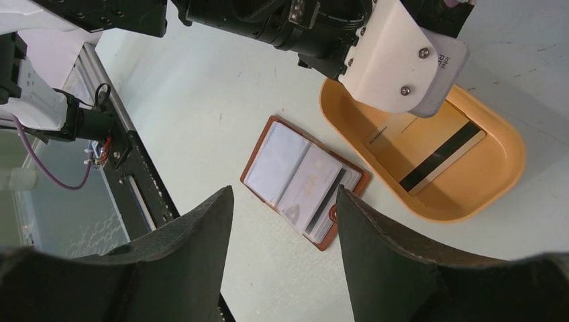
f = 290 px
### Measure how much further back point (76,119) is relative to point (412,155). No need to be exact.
Approx. 26 centimetres.

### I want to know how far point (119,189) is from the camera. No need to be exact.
Approx. 58 centimetres.

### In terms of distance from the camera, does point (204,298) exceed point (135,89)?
No.

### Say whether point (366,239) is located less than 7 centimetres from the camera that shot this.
No.

